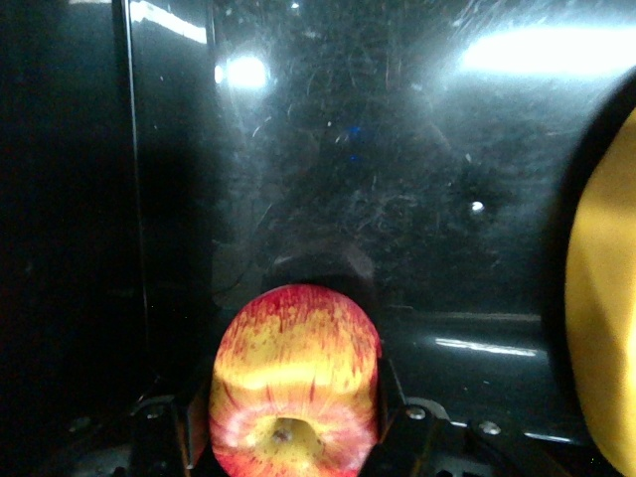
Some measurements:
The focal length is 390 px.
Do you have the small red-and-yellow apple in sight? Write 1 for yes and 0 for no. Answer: 1
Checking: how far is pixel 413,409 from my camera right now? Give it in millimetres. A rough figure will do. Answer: 115 mm
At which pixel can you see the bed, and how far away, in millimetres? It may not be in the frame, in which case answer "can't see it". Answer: can't see it
